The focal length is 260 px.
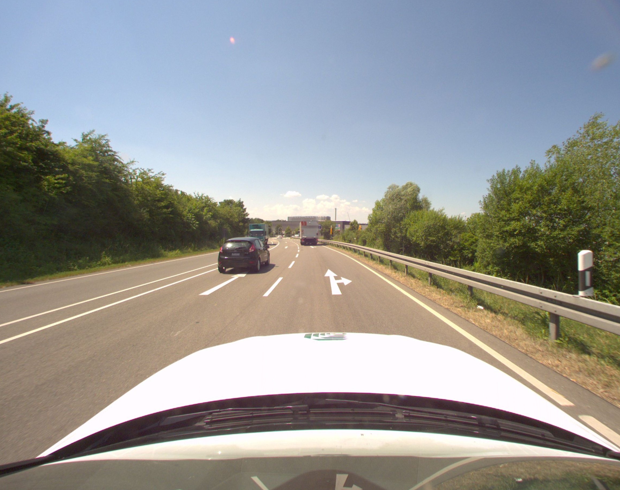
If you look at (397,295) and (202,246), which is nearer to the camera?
(397,295)

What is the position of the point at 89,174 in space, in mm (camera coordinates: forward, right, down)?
(16594, -13539, -4329)

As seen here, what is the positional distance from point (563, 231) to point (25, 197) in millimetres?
26571

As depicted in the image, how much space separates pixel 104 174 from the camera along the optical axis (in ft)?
62.3

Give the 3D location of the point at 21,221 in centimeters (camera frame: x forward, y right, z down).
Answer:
(1311, -1372, -111)

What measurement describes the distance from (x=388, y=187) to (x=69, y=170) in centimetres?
3498

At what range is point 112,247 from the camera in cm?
1756

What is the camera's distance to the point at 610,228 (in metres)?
9.79

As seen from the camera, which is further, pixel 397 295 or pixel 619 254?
pixel 619 254

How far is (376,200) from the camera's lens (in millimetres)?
40821

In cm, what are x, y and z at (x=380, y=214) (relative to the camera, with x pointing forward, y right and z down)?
(3824, 1057, -446)

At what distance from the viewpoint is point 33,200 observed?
44.6 feet

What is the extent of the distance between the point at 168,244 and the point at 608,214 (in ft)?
99.7

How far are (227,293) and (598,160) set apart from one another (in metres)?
18.5

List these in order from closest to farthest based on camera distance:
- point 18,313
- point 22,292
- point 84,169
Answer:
point 18,313, point 22,292, point 84,169

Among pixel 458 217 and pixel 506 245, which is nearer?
pixel 506 245

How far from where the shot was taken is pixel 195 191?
137 ft

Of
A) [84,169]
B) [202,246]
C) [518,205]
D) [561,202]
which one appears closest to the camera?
[561,202]

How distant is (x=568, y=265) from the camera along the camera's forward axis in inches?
527

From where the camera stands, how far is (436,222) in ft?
81.5

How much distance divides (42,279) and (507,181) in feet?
77.4

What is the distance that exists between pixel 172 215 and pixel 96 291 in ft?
74.3

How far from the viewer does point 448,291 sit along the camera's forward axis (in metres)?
6.47
